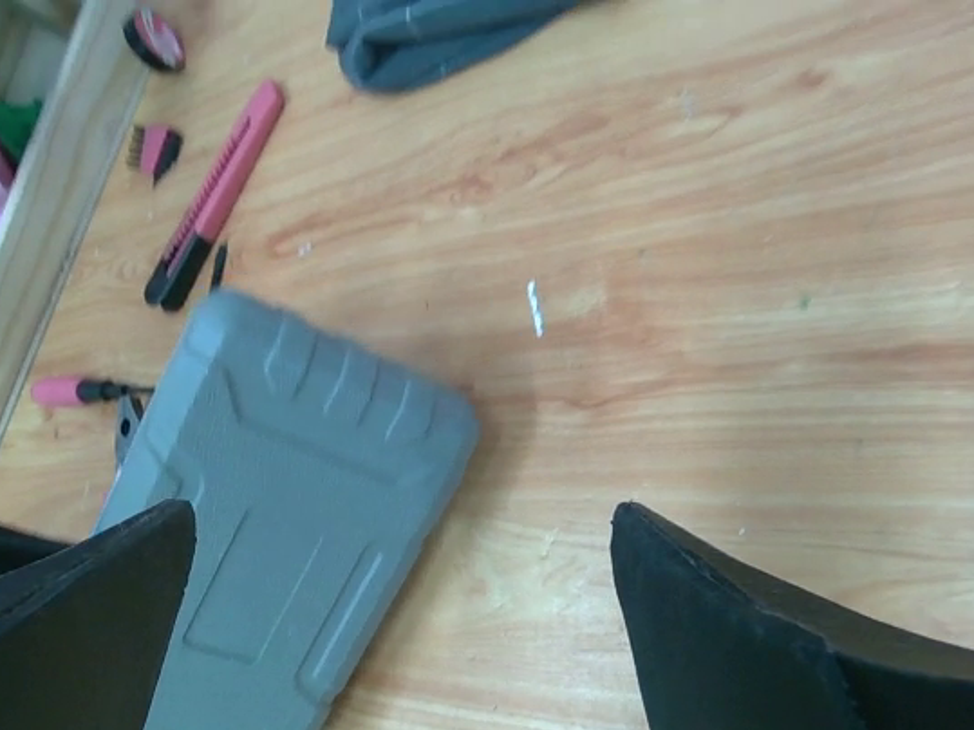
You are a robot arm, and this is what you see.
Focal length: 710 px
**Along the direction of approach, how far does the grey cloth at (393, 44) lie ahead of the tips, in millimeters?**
298 mm.

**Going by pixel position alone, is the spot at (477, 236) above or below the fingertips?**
Above.

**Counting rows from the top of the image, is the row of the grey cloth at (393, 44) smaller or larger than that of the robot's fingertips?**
Smaller.

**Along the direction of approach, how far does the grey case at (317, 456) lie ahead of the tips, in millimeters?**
77 mm.

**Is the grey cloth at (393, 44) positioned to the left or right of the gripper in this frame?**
Left.

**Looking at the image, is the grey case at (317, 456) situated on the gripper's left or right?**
Left.

